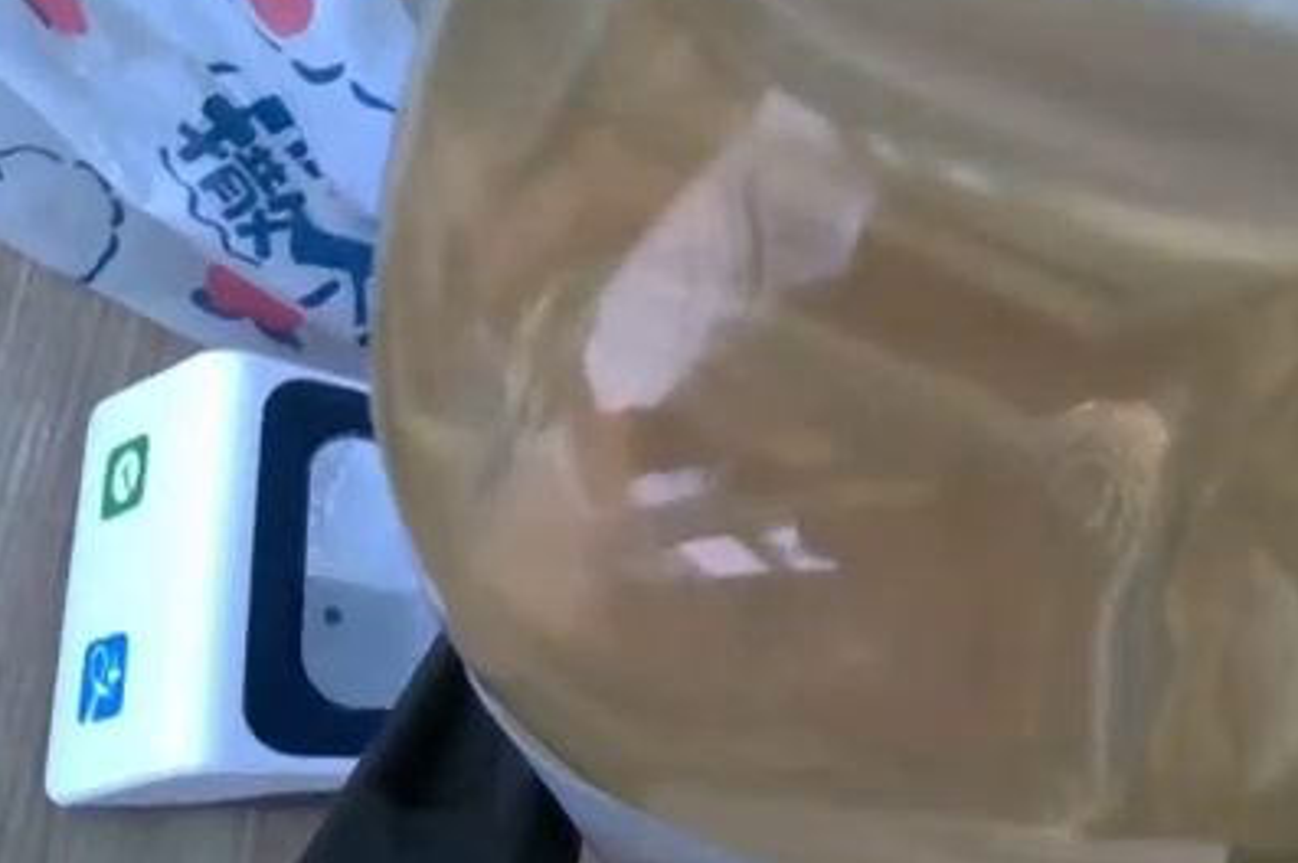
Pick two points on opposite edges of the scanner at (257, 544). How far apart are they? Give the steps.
True span ≈ 9.4 cm
Opposite edges: (225, 803), (280, 361)
Span in the image = √((280 − 225)² + (803 − 361)²) = 445 px
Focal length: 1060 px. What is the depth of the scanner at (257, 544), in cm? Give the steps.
Depth = focal length × true span / span in the image = 1060 × 9.4 / 445 = 22.4 cm
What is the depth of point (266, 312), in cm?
27.9
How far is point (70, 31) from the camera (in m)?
0.229
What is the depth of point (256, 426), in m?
0.224
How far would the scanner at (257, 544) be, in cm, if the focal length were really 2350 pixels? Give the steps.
Depth = focal length × true span / span in the image = 2350 × 9.4 / 445 = 49.6 cm
